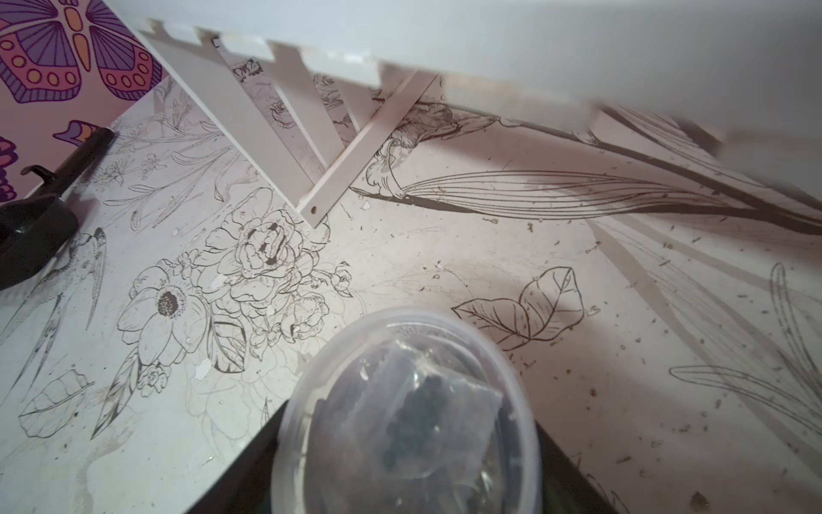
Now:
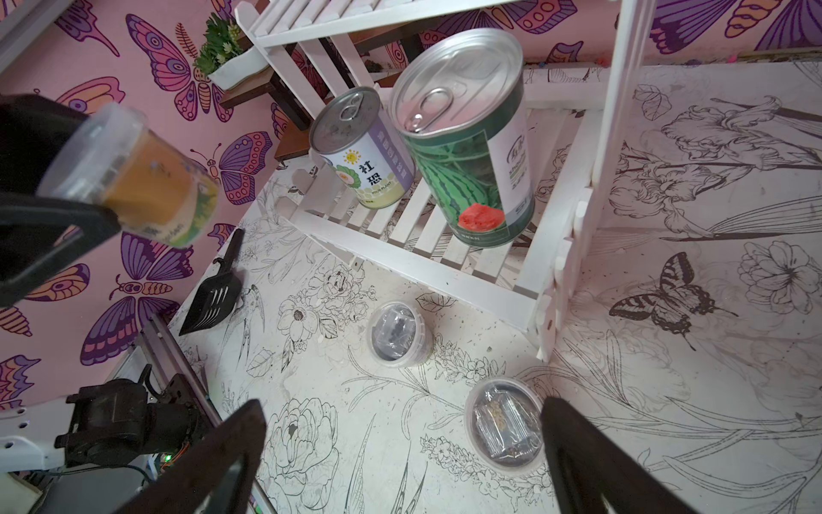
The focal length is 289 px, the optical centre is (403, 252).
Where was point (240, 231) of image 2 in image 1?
[108, 134]
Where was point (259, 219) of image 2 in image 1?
[147, 120]
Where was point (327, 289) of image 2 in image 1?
[242, 257]
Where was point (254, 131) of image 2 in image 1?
out of view
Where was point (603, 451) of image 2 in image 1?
on the gripper
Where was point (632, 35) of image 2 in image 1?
out of view
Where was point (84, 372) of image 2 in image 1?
out of view
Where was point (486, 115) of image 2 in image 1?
out of view
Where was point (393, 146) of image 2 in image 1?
out of view
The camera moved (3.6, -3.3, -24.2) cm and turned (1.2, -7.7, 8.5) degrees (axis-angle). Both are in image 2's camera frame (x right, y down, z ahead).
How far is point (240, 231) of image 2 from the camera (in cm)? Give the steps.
Match in image 1: (108, 134)
Lens distortion: small
With the camera's turn undone = (108, 134) rotated by (-1.2, 7.7, -8.5) degrees = (168, 191)
Shift in x = 168 - 240 = -72 px
Pixels from centre = 168 - 403 = -235 px
Depth = (focal length · move right - pixels from centre · move ahead) / shift = (289 · 3.6 - (-235) · (-24.2)) / (-72) = (1040.4 - 5687) / (-72) = -4646.6 / (-72) = 64.5 cm
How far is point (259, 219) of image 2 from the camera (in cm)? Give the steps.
Match in image 1: (147, 120)
Lens distortion: small, but non-square pixels can throw off triangulation
Depth by eye ≈ 64.6 cm
